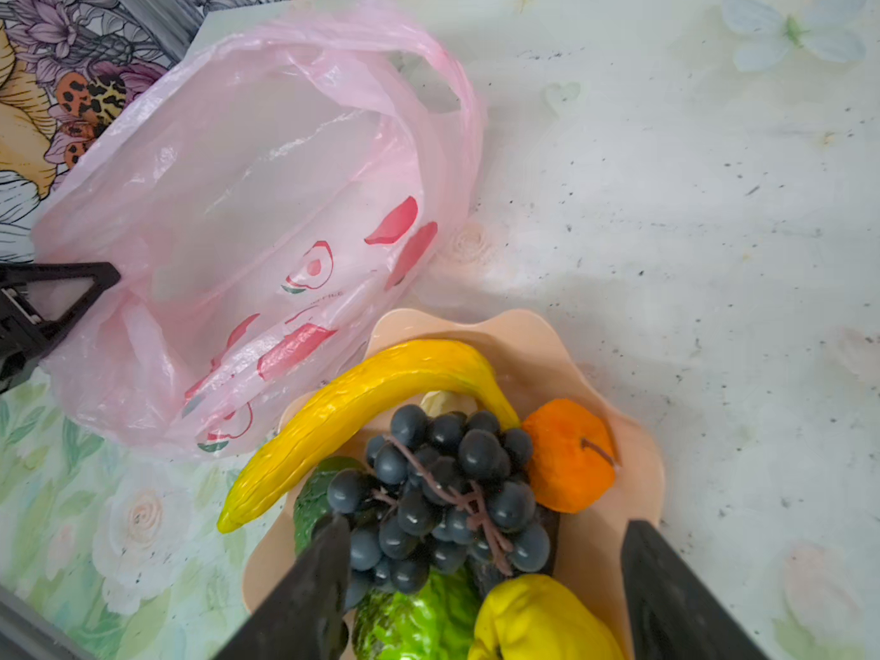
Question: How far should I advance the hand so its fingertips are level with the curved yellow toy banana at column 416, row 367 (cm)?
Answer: 15.8 centimetres

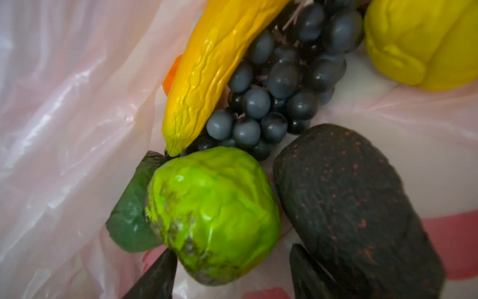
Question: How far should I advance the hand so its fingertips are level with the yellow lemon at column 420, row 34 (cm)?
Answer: 3.1 centimetres

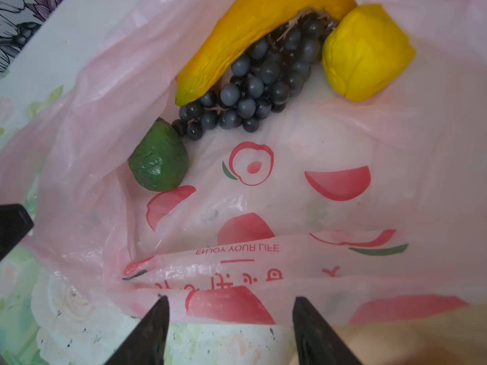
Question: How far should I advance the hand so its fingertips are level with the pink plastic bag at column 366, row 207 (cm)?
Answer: 10.8 centimetres

